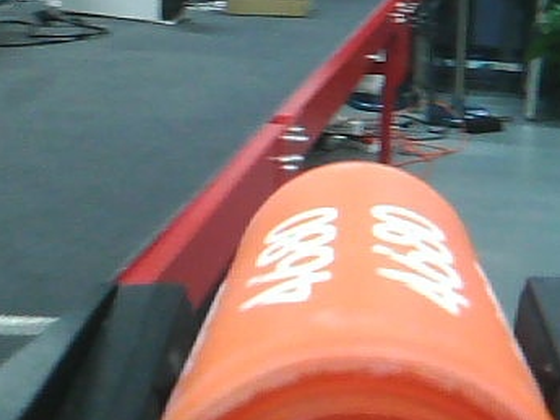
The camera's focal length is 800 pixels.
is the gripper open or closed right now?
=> it's open, with its dark fingers spread wide apart.
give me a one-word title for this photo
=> cylinder
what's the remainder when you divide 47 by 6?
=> the remainder is 5
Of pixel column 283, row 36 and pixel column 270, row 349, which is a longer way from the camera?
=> Pixel column 283, row 36.
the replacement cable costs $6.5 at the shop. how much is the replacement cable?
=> the replacement cable is $6.5.
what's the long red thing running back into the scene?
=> it looks like a red rail or barrier with metal bolts on it.
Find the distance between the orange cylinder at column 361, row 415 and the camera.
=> 8.8 centimetres.
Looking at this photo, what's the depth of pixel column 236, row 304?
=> 11.7 centimetres.
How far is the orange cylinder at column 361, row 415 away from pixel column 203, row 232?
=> 80.2 centimetres.
